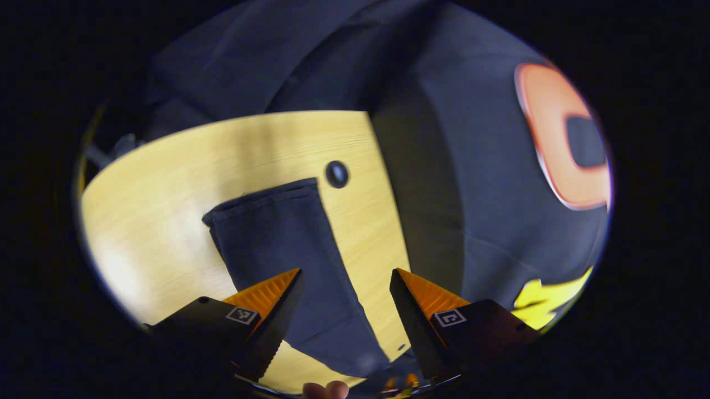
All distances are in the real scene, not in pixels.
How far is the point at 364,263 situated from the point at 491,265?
29.6 cm

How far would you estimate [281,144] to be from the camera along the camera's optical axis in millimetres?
276

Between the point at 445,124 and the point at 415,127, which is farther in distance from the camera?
the point at 415,127

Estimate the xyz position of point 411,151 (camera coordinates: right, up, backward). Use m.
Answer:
(0.121, 0.118, -0.359)

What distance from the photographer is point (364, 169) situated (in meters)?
0.398

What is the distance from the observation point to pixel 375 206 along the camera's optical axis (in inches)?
16.30

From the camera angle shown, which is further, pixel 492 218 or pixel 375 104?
pixel 375 104

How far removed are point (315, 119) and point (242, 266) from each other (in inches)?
12.94

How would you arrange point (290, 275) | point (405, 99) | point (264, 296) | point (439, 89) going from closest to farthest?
point (264, 296), point (290, 275), point (439, 89), point (405, 99)

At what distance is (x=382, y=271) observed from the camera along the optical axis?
0.425m

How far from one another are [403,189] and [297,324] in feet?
1.368

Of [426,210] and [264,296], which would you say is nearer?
[264,296]

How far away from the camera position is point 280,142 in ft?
0.903

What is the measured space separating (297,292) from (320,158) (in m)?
0.269

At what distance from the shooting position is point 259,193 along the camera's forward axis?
24.9cm

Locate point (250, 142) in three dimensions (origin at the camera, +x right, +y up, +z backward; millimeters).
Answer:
(-169, 106, -241)

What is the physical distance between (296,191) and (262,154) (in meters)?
0.092

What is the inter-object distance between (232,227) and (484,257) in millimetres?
473

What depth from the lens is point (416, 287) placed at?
0.105 metres

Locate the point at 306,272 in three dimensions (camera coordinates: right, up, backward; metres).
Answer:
(-0.088, -0.149, -0.289)

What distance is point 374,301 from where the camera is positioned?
1.321 ft

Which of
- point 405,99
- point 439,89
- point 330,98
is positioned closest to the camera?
point 439,89

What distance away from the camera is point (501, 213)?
24.5cm
